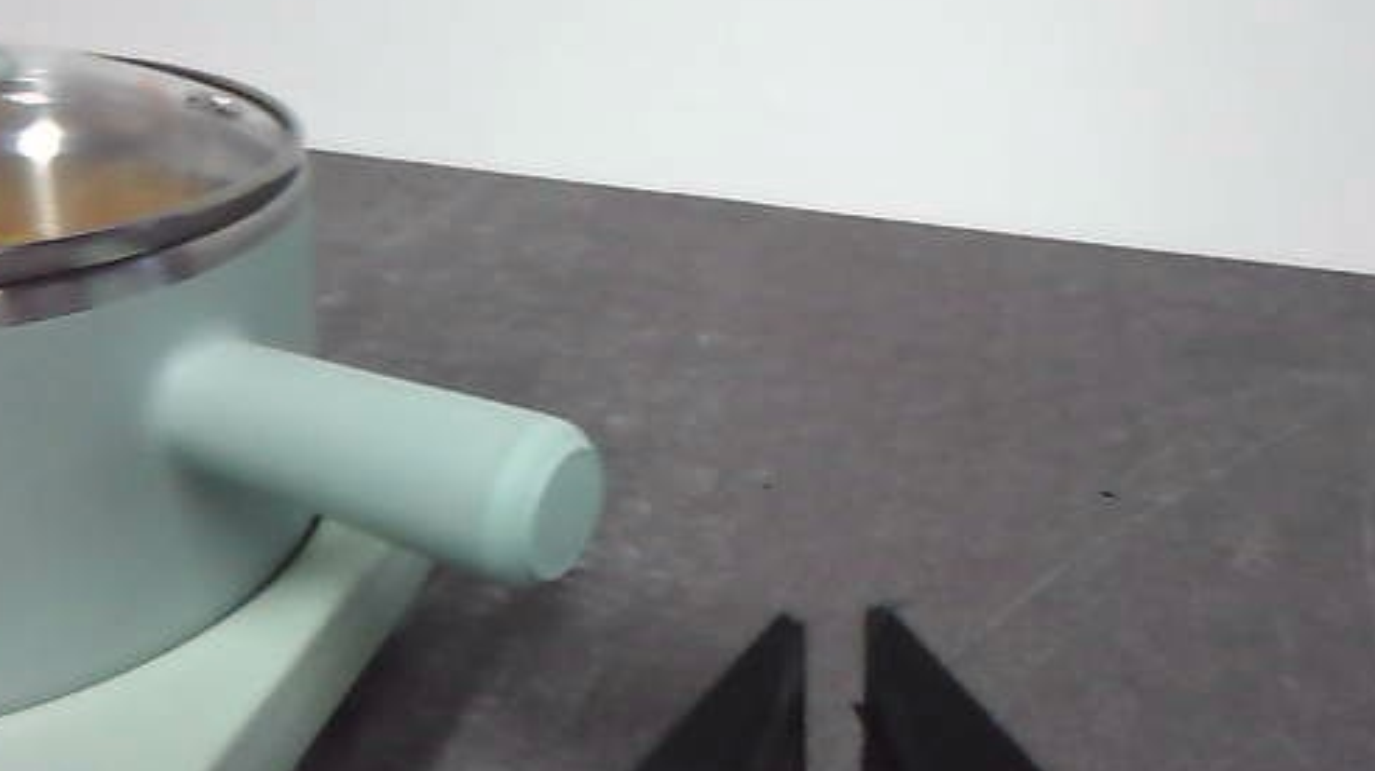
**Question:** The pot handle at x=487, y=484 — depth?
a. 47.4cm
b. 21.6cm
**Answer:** b

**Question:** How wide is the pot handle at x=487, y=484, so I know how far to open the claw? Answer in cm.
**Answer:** 2.8cm.

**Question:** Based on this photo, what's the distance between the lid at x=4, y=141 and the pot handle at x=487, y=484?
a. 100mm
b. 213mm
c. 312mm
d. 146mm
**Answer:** d

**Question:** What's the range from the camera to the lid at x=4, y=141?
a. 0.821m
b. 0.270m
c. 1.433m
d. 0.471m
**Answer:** b

